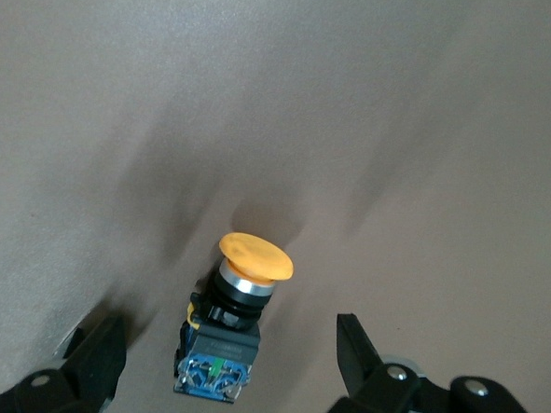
(1) How far to the side of the end effector does the yellow button seen at 255,256 lie? Measure in inches.
Solution: 0.4 inches to the right, roughly.
(2) How far ahead of your fingertips is the yellow button seen at 255,256, counting only the way the gripper faces? Measure in inches.
Solution: Roughly 0.3 inches.
